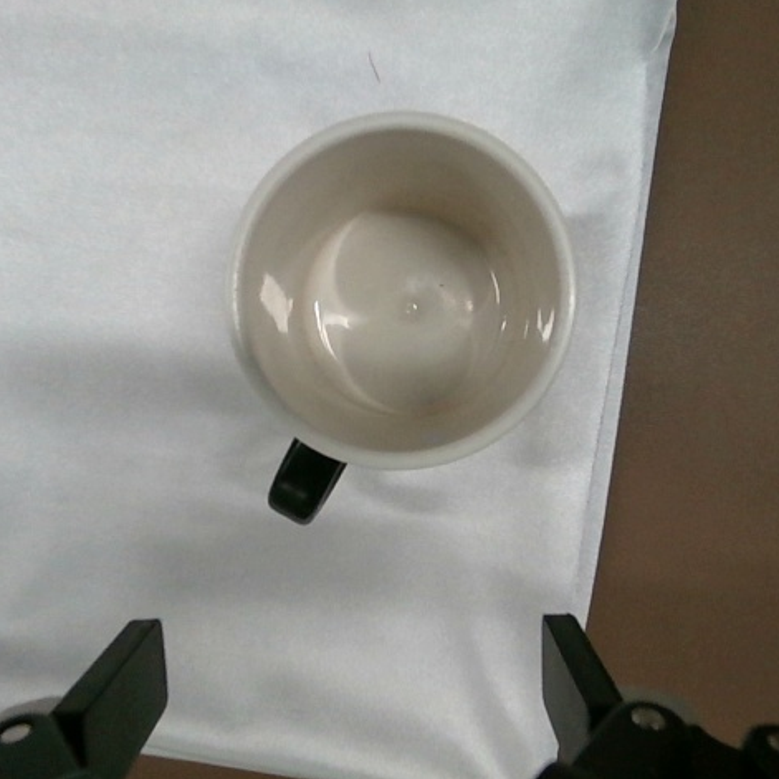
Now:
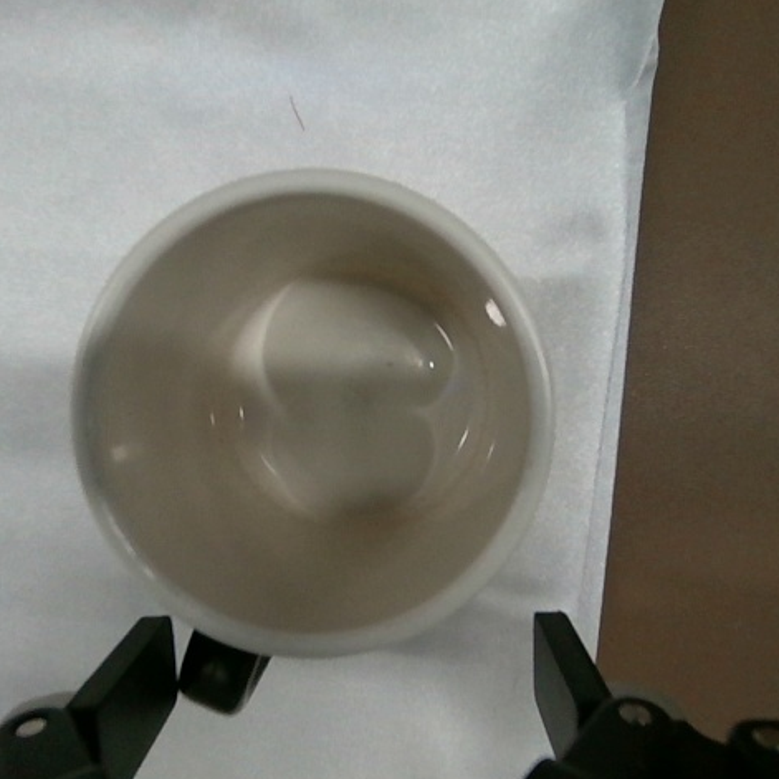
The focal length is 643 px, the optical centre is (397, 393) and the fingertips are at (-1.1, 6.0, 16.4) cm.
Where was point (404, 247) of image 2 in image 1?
[463, 178]
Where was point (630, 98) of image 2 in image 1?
[651, 60]
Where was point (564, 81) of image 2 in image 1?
[598, 45]
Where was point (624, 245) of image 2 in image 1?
[640, 181]
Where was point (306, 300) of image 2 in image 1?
[372, 229]
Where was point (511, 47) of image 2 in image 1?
[555, 15]
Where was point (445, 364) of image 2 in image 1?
[485, 287]
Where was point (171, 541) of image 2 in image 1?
[289, 389]
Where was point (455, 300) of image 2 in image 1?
[499, 232]
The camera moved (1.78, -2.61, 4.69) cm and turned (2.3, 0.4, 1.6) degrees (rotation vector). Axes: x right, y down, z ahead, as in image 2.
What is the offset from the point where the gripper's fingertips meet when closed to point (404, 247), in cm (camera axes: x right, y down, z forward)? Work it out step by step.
Match in image 1: (463, 178)
Lens distortion: small
Without the rotation = (463, 178) rotated by (-2.3, -0.4, -1.6) degrees = (452, 205)
Parallax in x = 452 − 404 = 48 px
Pixels from centre = 452 − 397 = 55 px
Depth = (focal length × move right − pixels from centre × move ahead) / parallax = (643 × 1.78 − 55 × 4.69) / 48 = (1144.54 − 257.95) / 48 = 886.59 / 48 = 18.5 cm
Right of the camera = (x − centre x) × depth / focal length = (404 − 397) × 18.5 / 643 = 0.2 cm
Down from the camera = (y − centre y) × depth / focal length = (247 − 393) × 18.5 / 643 = -4.2 cm
Offset = (right, down, depth) − fingertips = (0.2, -4.2, 18.5) − (-1.1, 6.0, 16.4) = (1.3, -10.2, 2.1) cm
Between the fingers? no
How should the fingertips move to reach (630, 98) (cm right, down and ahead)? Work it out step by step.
Match in image 1: (651, 60)
Lens distortion: small
Without the rotation = (651, 60) rotated by (-2.3, -0.4, -1.6) degrees = (632, 86)
Parallax in y = 86 − 98 = -12 px
Pixels from centre = 86 − 393 = -307 px
Depth = (focal length × move down − pixels from centre × move ahead) / parallax = (643 × (-2.61) − (-307) × 4.69) / (-12) = (-1678.23 − (-1439.83)) / (-12) = -238.4 / (-12) = 19.9 cm
Right of the camera ≈ 7.4 cm
Down from the camera ≈ -9.3 cm
Offset = (right, down, depth) − fingertips = (7.4, -9.3, 19.9) − (-1.1, 6.0, 16.4) = (8.5, -15.3, 3.5) cm
Between the fingers? no
